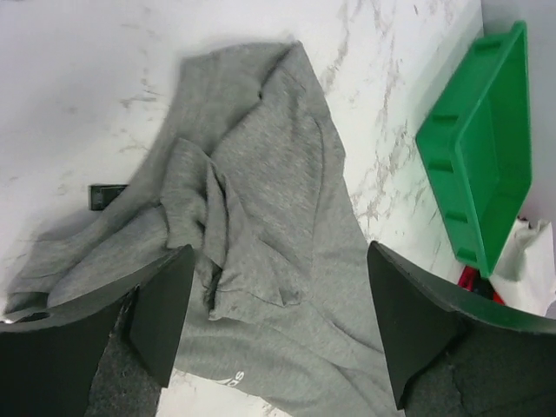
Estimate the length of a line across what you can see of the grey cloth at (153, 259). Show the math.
Actual size ≈ 32.3 cm
Edge pixels: (12, 285), (356, 223)
Size in the image = sqrt((356 - 12)^2 + (285 - 223)^2) = 350 px
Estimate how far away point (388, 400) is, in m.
0.595
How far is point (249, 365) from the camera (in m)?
0.327
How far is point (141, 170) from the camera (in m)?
0.228
